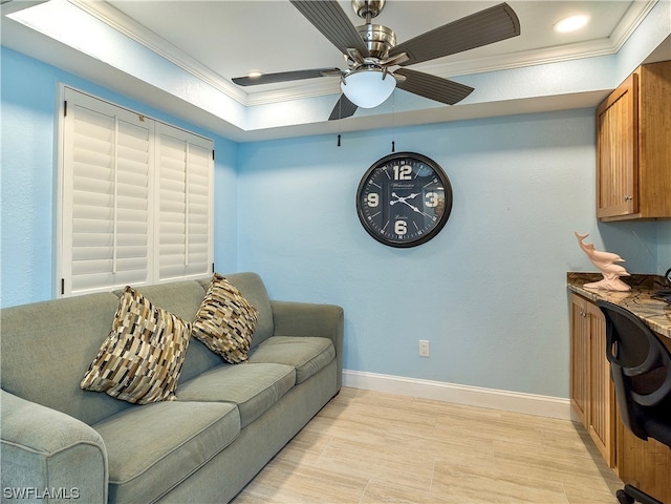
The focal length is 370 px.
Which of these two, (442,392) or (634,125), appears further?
(442,392)

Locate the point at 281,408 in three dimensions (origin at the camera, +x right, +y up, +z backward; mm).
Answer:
(-319, -926, -2197)

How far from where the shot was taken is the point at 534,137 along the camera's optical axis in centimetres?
276

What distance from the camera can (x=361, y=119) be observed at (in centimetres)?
293

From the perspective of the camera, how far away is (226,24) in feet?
7.14

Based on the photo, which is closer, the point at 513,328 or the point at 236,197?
the point at 513,328

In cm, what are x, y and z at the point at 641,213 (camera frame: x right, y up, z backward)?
(168, 21, -205)

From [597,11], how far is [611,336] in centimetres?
172

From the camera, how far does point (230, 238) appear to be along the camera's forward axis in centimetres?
362

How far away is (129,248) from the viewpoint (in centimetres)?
254

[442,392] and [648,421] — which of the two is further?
[442,392]

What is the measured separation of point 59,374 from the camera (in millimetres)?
1594

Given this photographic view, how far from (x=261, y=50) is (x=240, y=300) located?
1705 millimetres

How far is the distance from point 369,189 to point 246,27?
1499 millimetres

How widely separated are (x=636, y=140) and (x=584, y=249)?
70 cm

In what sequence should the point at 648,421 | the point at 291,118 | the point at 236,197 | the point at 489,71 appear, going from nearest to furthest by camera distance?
the point at 648,421
the point at 489,71
the point at 291,118
the point at 236,197

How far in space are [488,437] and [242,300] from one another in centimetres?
188

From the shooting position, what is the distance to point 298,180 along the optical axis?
11.4ft

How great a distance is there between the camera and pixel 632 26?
2055 mm

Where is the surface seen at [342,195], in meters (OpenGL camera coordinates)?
(0.06, 0.50, -3.30)

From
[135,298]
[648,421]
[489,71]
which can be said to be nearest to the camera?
[648,421]

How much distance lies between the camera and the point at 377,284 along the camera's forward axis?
3.19m

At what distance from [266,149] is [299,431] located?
2.49 metres
